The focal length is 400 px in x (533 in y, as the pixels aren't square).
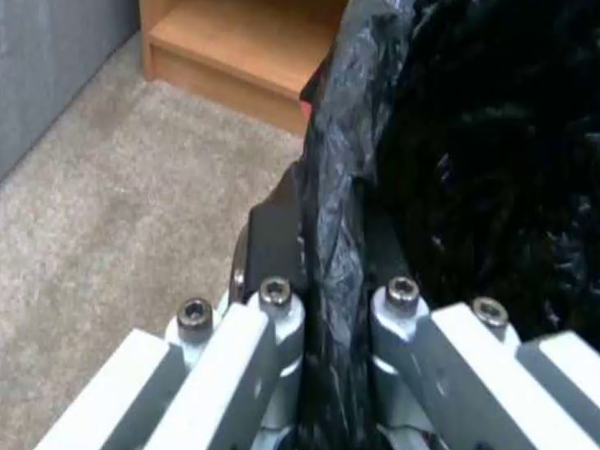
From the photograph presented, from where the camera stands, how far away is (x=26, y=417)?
0.363m

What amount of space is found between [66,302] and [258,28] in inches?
17.25

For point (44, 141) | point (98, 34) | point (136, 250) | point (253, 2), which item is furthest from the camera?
point (253, 2)

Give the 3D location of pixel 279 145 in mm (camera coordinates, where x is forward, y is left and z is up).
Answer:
(618, 32, 92)

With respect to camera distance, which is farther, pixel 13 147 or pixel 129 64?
pixel 129 64

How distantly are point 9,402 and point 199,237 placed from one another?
0.232 meters

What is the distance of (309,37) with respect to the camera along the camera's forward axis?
0.683m

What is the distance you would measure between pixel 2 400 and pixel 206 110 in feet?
1.314

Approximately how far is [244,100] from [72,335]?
357 mm

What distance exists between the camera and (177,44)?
61.3cm

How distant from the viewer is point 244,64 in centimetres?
60.8

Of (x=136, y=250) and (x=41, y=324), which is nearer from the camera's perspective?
(x=41, y=324)

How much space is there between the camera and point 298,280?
99 mm

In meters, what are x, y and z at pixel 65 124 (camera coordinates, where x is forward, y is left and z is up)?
(0.566, 0.345, 0.111)

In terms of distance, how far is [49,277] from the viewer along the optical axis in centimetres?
44.0

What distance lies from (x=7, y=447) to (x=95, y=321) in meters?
0.112

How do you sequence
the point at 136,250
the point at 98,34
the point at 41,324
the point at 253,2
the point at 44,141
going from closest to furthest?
the point at 41,324 < the point at 136,250 < the point at 44,141 < the point at 98,34 < the point at 253,2

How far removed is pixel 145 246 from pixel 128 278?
40mm

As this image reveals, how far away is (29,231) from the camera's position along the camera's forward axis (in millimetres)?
465

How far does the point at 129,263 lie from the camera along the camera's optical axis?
469mm

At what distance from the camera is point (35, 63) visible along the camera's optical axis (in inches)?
19.50

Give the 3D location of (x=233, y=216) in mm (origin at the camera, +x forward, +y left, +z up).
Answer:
(533, 89, 9)

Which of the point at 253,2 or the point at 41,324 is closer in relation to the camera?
the point at 41,324
